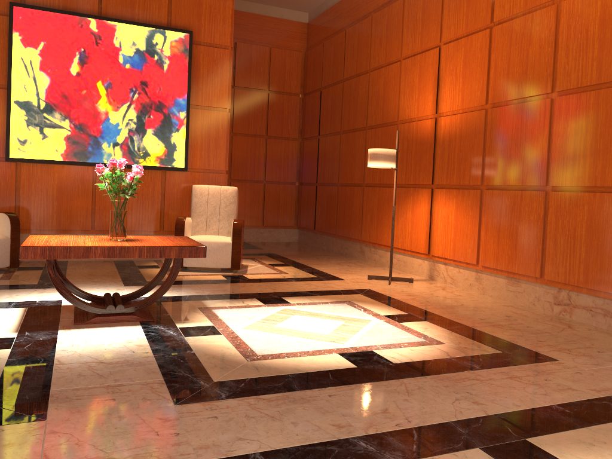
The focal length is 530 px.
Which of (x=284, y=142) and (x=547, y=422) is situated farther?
(x=284, y=142)

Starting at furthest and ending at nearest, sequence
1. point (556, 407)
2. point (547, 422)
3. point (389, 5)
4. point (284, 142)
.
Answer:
point (284, 142) > point (389, 5) > point (556, 407) > point (547, 422)

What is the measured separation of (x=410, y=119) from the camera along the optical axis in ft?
21.3

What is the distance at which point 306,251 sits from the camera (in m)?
8.26

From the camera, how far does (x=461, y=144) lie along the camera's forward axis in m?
5.58

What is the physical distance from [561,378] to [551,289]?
182cm

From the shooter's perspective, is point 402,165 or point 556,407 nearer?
point 556,407

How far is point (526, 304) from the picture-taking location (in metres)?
4.78

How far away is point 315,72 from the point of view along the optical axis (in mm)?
9123

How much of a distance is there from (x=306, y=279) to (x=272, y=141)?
4.24 metres

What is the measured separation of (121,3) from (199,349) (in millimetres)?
4820

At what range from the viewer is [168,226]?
21.8 feet

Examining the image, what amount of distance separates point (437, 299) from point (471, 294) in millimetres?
534

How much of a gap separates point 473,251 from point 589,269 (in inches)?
52.2

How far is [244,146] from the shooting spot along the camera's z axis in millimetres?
9220

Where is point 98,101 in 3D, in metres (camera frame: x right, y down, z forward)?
(-2.43, -1.24, 6.18)

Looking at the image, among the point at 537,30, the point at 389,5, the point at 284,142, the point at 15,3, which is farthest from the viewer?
the point at 284,142

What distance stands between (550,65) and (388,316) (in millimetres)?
2567

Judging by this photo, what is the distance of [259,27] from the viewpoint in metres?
9.26

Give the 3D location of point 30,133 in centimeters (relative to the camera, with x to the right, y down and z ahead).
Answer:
(-308, -84, 592)

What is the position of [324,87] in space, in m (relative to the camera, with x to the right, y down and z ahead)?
(0.30, -2.02, 8.84)

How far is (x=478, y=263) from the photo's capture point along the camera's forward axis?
17.5 feet

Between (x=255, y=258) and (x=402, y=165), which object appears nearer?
(x=402, y=165)
